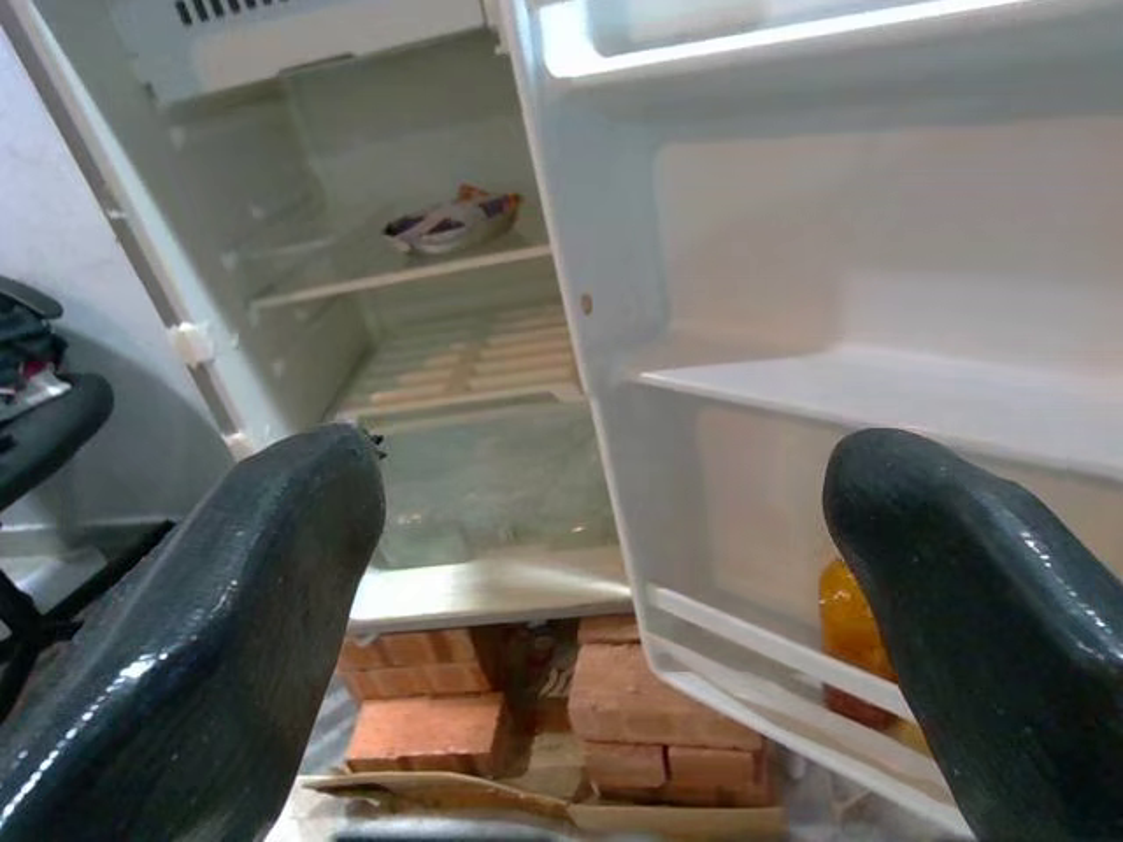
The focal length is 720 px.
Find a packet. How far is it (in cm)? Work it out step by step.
Position in the image: (453, 216)
Opposite edges: (402, 250), (515, 193)
Size in the image = √((515 − 402)² + (250 − 193)²) = 127 px
Actual size ≈ 14.6 cm
Depth = focal length × actual size ÷ size in the image = 720 × 14.6 ÷ 127 = 82.8 cm
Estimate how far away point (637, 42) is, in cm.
41.3
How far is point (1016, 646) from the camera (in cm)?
6.4
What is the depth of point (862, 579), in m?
0.09
